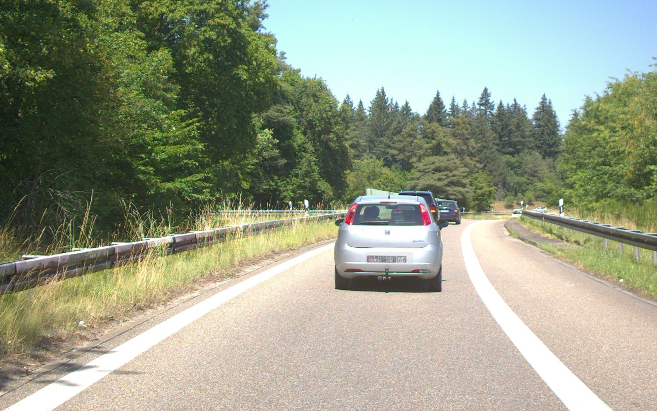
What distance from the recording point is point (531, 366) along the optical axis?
10501 millimetres

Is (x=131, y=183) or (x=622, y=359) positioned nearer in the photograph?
(x=622, y=359)

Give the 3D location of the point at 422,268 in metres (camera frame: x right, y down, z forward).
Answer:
(1.38, 0.95, 16.77)

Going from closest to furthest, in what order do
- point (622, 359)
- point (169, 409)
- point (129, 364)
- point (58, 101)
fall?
point (169, 409) → point (129, 364) → point (622, 359) → point (58, 101)

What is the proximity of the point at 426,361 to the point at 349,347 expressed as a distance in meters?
1.10

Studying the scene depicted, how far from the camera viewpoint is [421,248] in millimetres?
16820

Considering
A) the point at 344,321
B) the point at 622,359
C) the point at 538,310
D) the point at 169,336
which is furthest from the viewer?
the point at 538,310

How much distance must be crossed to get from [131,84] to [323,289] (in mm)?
14147

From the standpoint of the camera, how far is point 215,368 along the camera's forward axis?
32.9 feet

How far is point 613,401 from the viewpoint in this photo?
883cm

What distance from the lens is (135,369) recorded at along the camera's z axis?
9867 mm

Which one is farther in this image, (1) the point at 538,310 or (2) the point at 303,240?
(2) the point at 303,240

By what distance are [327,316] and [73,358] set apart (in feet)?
14.6

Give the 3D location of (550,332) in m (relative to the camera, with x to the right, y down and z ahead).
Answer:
(2.52, 1.47, 13.22)

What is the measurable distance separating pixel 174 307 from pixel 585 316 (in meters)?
5.27

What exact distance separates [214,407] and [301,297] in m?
8.54

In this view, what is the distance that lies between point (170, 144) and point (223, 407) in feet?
93.9

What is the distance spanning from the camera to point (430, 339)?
12.4 metres

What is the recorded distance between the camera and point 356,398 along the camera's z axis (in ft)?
28.6

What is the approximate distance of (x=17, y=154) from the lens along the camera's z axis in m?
34.5

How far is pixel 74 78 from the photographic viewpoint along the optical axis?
28.9 metres

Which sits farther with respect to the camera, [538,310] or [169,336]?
[538,310]

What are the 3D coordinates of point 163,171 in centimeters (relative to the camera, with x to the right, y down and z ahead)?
(-484, -90, 3478)
